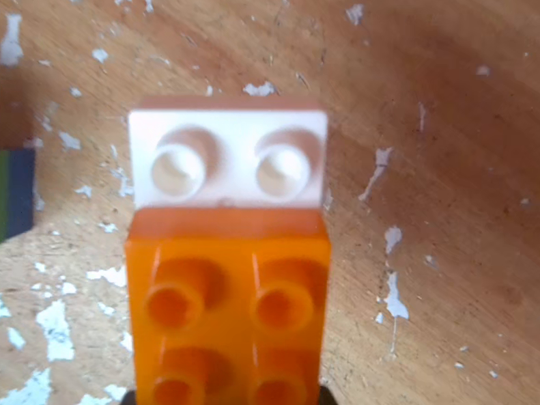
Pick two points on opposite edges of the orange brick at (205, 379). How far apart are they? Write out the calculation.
Physical size ≈ 3.1 cm
Edges: (136, 379), (318, 381)
Size in pixels = √((318 − 136)² + (381 − 379)²) = 182 px
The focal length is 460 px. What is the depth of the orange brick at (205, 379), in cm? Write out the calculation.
Distance = focal length × physical size ÷ size in pixels = 460 × 3.1 ÷ 182 = 7.8 cm
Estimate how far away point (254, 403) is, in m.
0.075
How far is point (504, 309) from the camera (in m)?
0.171
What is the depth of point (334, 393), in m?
0.178
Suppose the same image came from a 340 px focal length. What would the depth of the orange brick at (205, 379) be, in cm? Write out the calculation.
Distance = focal length × physical size ÷ size in pixels = 340 × 3.1 ÷ 182 = 5.8 cm
